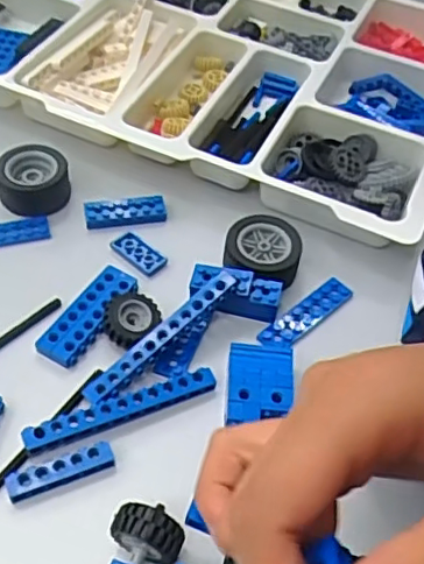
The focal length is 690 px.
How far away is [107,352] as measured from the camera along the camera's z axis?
35.3 centimetres

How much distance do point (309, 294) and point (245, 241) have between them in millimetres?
47

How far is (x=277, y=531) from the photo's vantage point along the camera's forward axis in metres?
0.155

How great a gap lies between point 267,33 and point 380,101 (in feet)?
0.351

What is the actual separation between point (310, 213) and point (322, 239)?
0.060 ft

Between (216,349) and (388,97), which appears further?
(388,97)

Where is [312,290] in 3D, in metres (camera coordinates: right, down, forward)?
(0.057, 0.005, 0.391)

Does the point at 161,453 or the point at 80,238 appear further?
the point at 80,238

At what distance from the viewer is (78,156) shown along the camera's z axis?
0.448 metres

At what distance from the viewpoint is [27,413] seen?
12.99 inches

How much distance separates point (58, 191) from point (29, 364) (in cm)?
11.9

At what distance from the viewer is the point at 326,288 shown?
0.390m

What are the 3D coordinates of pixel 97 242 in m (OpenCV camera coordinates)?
(-0.067, -0.023, 0.403)

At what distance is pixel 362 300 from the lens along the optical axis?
388mm

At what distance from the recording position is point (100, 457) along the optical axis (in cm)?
31.2

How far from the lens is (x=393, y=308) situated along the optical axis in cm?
38.5

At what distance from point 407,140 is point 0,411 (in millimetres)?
295

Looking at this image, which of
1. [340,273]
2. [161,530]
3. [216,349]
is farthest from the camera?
[340,273]

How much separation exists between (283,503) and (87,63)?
40.8cm

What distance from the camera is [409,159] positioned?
439mm

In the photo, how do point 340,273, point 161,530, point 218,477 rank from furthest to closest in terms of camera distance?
point 340,273, point 161,530, point 218,477

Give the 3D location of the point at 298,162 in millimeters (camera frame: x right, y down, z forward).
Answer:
(55, -76, 438)

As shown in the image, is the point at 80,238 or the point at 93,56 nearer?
the point at 80,238
